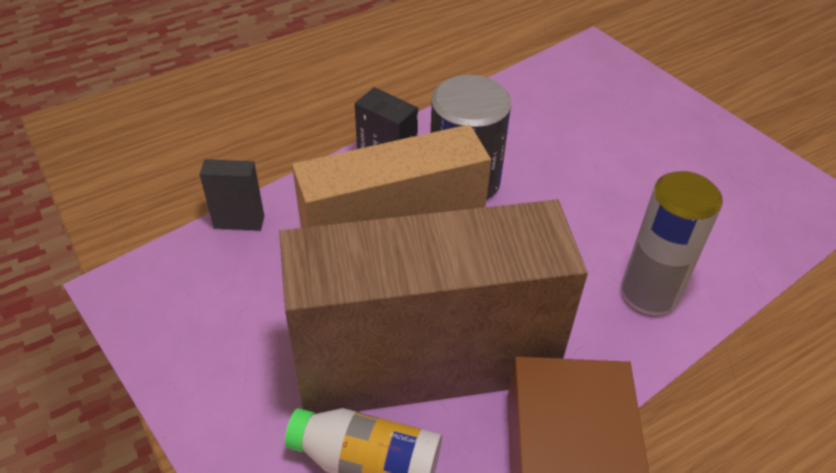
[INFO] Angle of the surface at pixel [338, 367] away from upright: 0°
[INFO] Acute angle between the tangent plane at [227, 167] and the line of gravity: 90°
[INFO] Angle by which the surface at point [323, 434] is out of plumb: 58°
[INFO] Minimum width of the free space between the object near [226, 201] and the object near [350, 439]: 21cm
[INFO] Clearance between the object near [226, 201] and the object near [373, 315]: 14cm
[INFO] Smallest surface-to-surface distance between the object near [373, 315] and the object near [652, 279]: 8cm
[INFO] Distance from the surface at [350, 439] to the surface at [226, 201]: 27cm
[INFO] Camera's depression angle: 49°
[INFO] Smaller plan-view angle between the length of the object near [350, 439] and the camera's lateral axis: 16°
